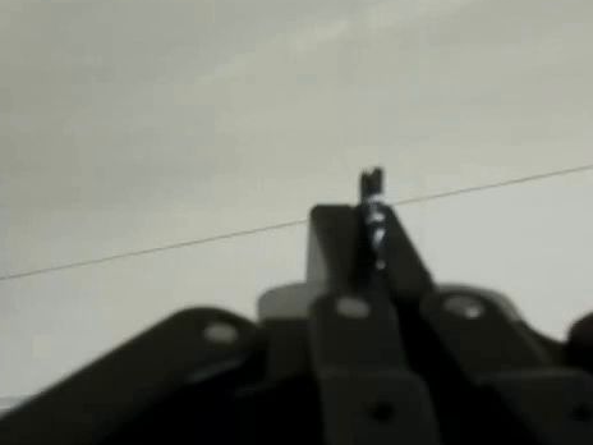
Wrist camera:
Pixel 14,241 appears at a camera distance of 686 millimetres.
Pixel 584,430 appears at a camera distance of 99 millimetres.
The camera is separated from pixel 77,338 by 677 millimetres.
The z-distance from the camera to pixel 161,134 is 542 millimetres.
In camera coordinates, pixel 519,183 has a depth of 546 millimetres.
